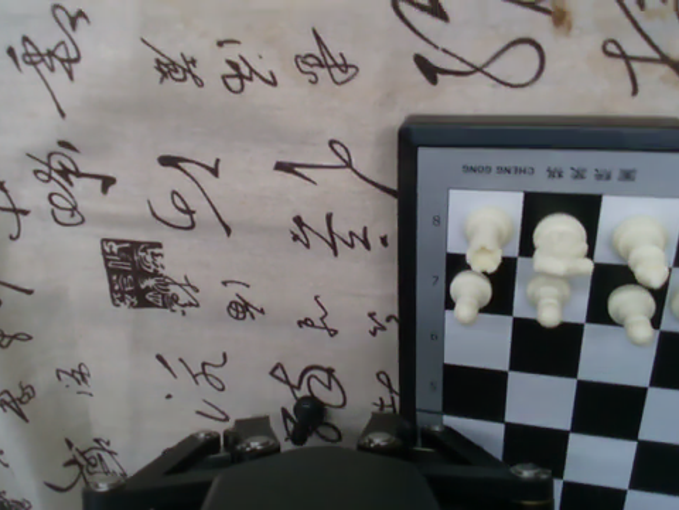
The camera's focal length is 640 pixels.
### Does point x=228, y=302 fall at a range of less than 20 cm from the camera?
No.

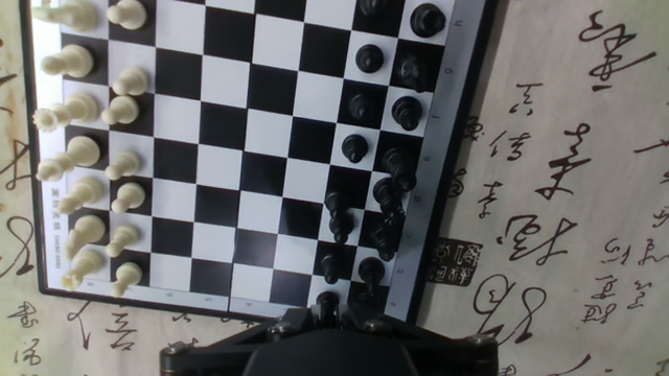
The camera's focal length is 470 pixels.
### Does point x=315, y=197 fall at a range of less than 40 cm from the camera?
Yes.

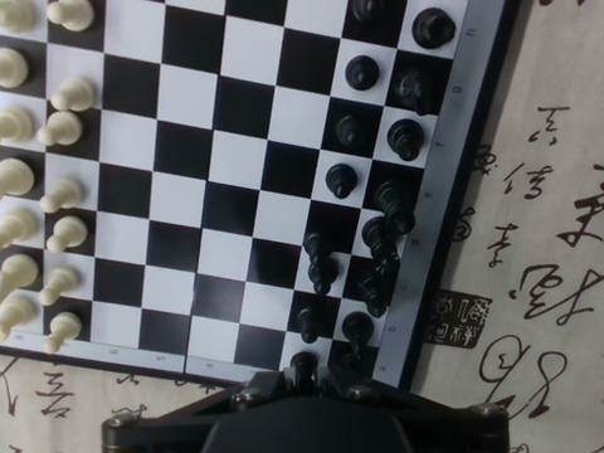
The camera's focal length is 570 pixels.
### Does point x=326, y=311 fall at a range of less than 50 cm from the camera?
Yes.

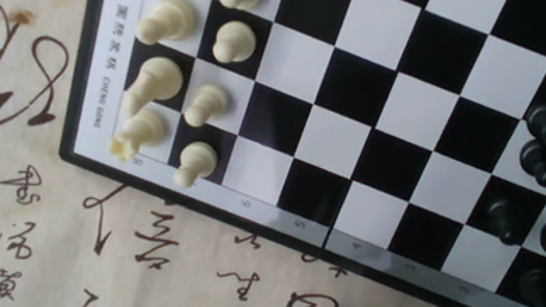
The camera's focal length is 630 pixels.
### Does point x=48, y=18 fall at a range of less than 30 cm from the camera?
Yes.

